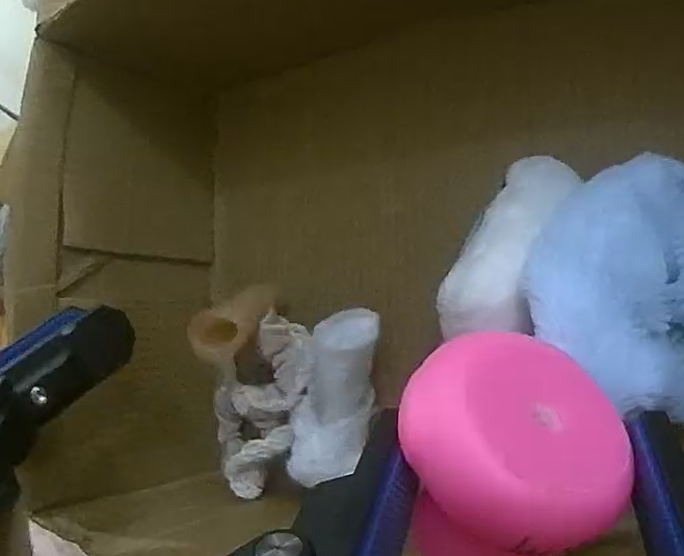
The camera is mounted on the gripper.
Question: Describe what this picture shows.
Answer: A gripper with black and blue fingers is at a smooth, rounded pink object in a cardboard box that also holds a fluffy light blue item, some whitish items and a twisted beige item.

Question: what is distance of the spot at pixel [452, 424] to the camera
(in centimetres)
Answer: 10.0 cm

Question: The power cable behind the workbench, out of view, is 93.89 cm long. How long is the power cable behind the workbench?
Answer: 93.89 cm

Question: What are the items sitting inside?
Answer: They are inside a brown cardboard box.

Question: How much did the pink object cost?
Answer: The photo can't tell us that.

